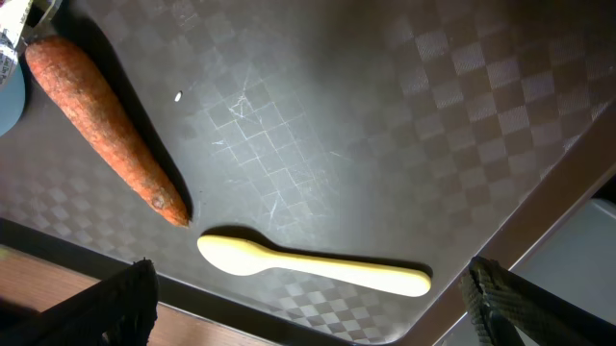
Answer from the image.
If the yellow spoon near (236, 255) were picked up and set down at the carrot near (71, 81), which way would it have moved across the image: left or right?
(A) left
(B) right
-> A
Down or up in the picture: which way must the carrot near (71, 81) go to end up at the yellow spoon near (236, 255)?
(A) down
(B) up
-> A
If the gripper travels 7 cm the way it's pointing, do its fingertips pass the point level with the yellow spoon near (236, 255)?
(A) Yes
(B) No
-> B
